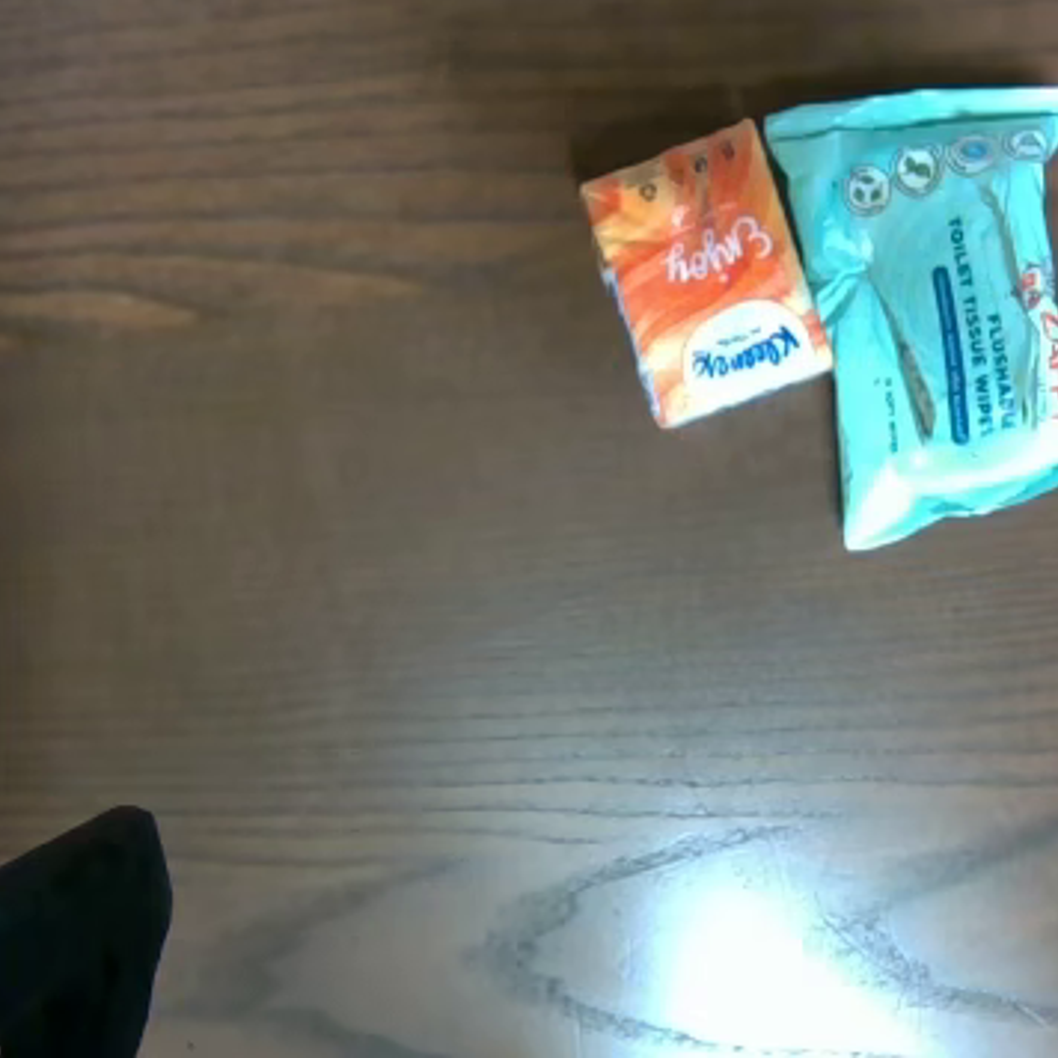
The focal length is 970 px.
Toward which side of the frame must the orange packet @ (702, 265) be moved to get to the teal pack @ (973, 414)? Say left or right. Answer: Right
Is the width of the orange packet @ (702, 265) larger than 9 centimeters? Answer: No
